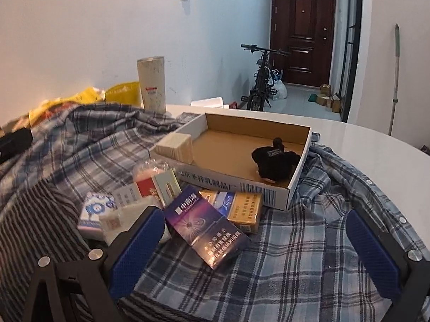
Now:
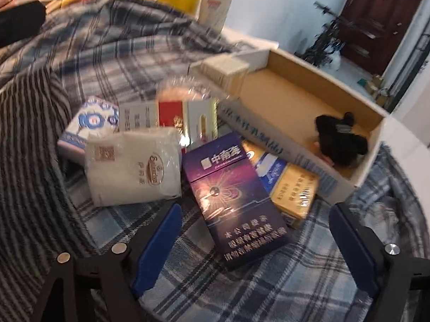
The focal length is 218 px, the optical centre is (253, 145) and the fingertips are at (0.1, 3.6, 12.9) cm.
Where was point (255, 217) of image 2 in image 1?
[218, 231]
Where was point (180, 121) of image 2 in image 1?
[154, 190]
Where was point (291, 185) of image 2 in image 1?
[241, 205]
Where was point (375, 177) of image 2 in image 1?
[314, 176]
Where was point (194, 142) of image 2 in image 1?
[168, 200]
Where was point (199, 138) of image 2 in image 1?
[170, 197]
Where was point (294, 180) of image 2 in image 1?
[242, 202]
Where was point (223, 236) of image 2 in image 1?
[203, 250]
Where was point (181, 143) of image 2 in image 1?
[160, 204]
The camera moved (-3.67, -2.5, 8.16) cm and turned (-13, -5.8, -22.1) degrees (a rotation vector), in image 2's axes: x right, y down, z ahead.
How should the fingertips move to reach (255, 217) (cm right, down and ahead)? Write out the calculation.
In image 1: (218, 231)
Lens distortion: small
Without the rotation = (218, 231) rotated by (13, 5.8, 22.1) degrees = (223, 164)
Disparity in y = 164 - 217 = -53 px
Pixels from centre = 164 - 145 = 19 px
Depth = (focal length · move down - pixels from centre · move ahead) / disparity = (218 · (-2.5) - 19 · 8.16) / (-53) = (-545 - 155.04) / (-53) = -700.04 / (-53) = 13.2 cm
Right of the camera = (x - centre x) · depth / focal length = (255 - 253) · 13.2 / 218 = 0.1 cm
Down from the camera = (y - centre y) · depth / focal length = (217 - 145) · 13.2 / 218 = 4.4 cm
From the fingertips = (right, down, depth) - fingertips = (0.1, 4.4, 13.2) - (0.1, 3.6, 12.9) = (0.0, 0.8, 0.3) cm
Is that point where the fingertips would close? yes
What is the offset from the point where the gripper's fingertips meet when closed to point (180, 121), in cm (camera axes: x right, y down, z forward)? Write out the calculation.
In image 1: (154, 190)
Lens distortion: too large to triangulate
Depth ≈ 17.7 cm
Right of the camera ≈ -6.2 cm
Down from the camera ≈ -2.1 cm
From the fingertips = (right, down, depth) - fingertips = (-6.2, -2.1, 17.7) - (0.1, 3.6, 12.9) = (-6.3, -5.7, 4.8) cm
Is that point where the fingertips would close? no
